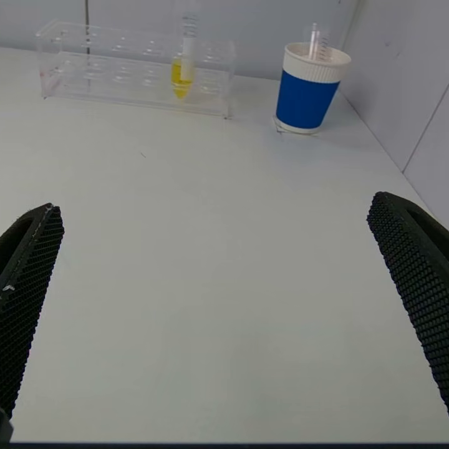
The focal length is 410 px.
The cup @ (x=312, y=77), length end to end? Tell me briefly. Answer: The estimate for the length of the cup @ (x=312, y=77) is 9.1 cm.
Set the gripper width for the cup @ (x=312, y=77): how wide is it? Tell me briefly. Answer: The cup @ (x=312, y=77) has a width of 6.4 cm.
